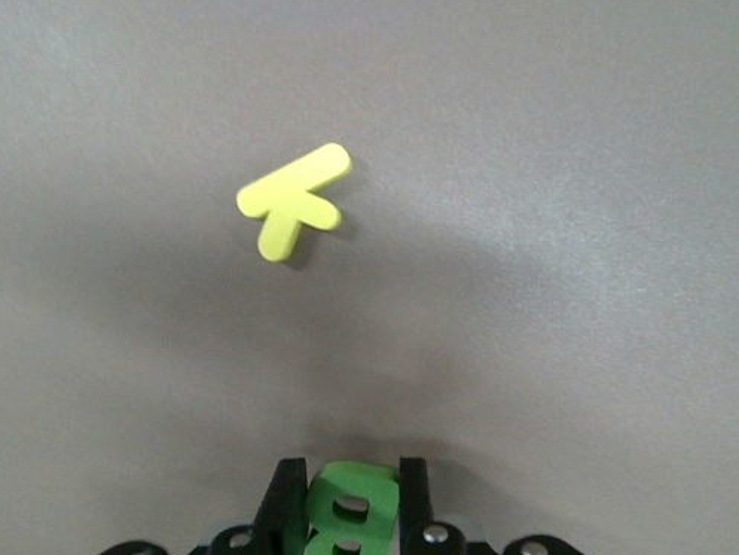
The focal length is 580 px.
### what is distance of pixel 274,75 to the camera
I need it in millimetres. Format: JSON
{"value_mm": 164}

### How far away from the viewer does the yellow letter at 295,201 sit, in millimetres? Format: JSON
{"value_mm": 158}

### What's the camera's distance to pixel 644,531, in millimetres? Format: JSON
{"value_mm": 159}

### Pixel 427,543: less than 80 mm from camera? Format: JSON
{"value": false}

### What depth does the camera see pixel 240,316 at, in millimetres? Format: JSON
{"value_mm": 167}

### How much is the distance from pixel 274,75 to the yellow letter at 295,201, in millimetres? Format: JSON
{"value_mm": 38}

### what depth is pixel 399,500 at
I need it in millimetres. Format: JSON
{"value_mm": 139}

